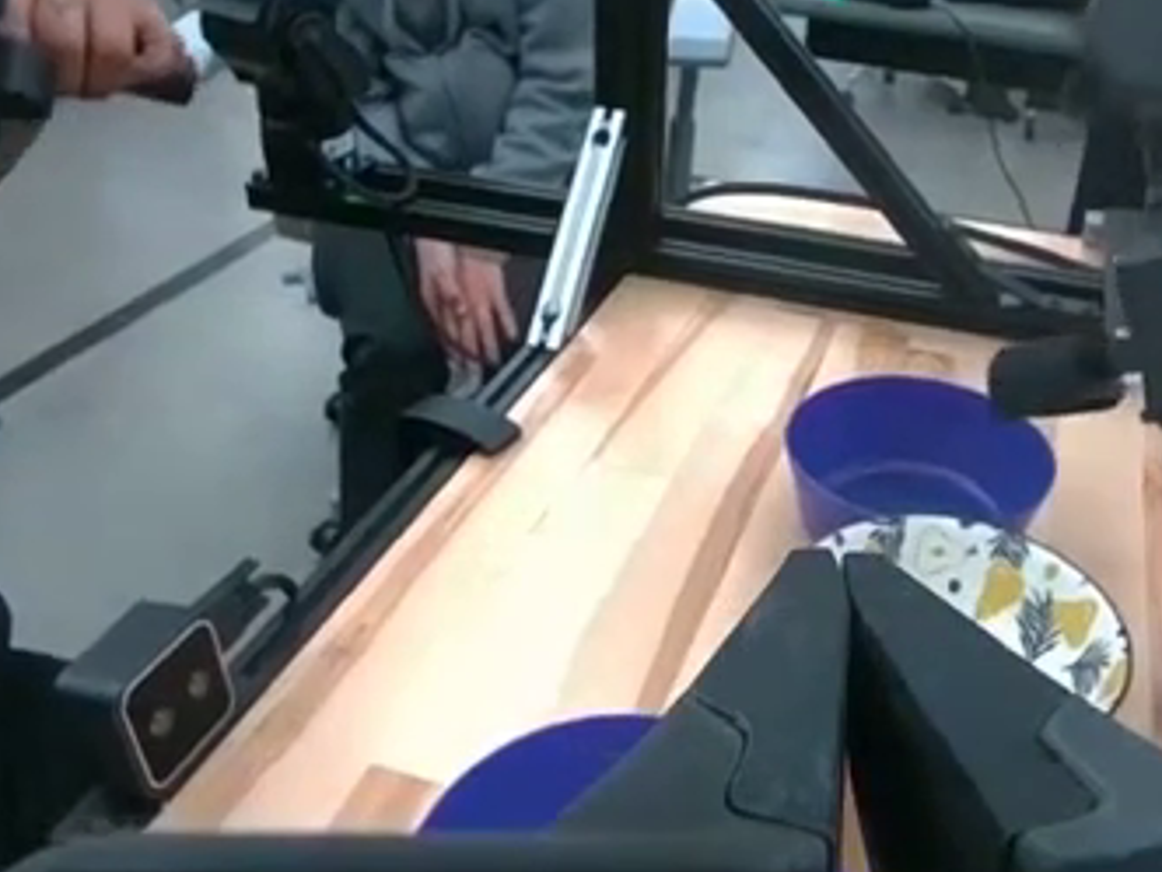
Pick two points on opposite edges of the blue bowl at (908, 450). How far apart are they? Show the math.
Physical size ≈ 11.7 cm
Edges: (789, 458), (1052, 449)
Size in the image = sqrt((1052 - 789)^2 + (458 - 449)^2) = 263 px
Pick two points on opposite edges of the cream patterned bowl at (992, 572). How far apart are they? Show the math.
Physical size ≈ 10.5 cm
Edges: (889, 520), (1131, 662)
Size in the image = sqrt((1131 - 889)^2 + (662 - 520)^2) = 281 px
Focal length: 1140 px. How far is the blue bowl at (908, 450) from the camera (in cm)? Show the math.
Depth = focal length * physical size / size in the image = 1140 * 11.7 / 263 = 50.7 cm
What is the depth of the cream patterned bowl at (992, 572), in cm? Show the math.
Depth = focal length * physical size / size in the image = 1140 * 10.5 / 281 = 42.6 cm
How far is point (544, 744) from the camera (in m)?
0.348
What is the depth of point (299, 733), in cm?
39.9
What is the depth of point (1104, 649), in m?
0.389
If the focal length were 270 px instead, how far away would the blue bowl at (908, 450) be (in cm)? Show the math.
Depth = focal length * physical size / size in the image = 270 * 11.7 / 263 = 12.0 cm
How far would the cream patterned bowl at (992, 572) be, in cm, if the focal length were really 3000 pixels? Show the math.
Depth = focal length * physical size / size in the image = 3000 * 10.5 / 281 = 112.1 cm
